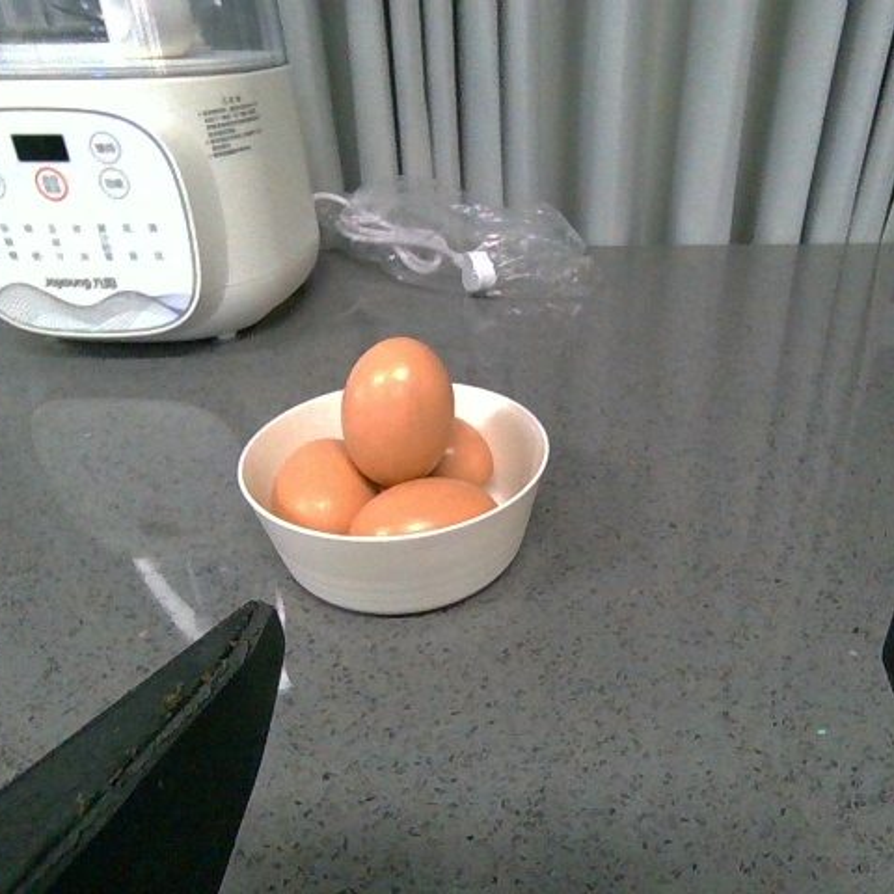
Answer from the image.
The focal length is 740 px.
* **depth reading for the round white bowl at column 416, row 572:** 25 cm
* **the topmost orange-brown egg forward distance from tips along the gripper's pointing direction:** 16 cm
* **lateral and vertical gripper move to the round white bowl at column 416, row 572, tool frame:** Left: 4 cm and down: 9 cm
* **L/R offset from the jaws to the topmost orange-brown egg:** Left: 5 cm
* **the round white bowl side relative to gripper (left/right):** Left
